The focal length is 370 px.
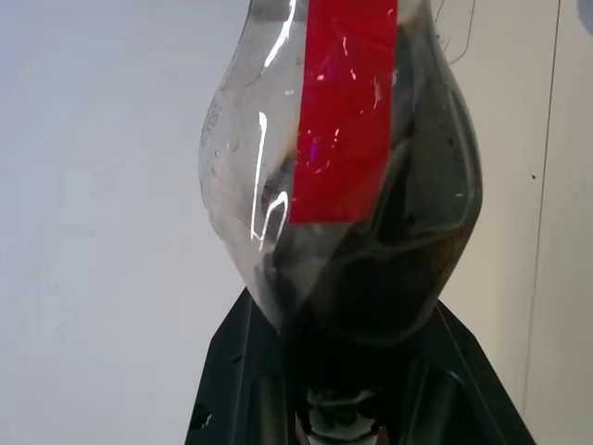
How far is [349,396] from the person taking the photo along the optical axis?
0.221ft

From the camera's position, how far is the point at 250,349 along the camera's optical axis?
0.065m

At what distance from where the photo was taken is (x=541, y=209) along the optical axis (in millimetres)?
261

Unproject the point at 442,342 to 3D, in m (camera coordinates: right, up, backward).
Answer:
(0.028, -0.022, -0.069)

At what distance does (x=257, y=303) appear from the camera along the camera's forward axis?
0.228ft

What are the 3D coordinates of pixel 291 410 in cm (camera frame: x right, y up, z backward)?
(-0.1, -3.2, -6.3)

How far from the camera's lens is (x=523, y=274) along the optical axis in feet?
0.835

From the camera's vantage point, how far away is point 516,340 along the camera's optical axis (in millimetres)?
241

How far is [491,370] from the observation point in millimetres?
64

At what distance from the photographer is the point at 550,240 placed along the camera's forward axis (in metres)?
0.247

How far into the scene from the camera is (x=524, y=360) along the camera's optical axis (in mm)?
231
